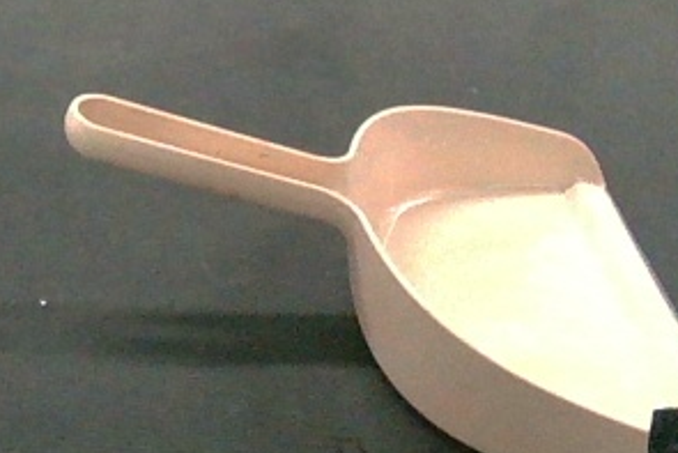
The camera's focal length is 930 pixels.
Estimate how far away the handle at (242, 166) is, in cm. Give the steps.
Actual span: about 11.3 cm
Endpoints: (65, 117), (338, 193)
Apparent span = sqrt((338 - 65)^2 + (193 - 117)^2) = 283 px
Distance from the camera = focal length * actual span / apparent span = 930 * 11.3 / 283 = 37.1 cm
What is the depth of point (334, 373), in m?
0.38
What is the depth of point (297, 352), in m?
0.39
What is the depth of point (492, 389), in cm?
32.2
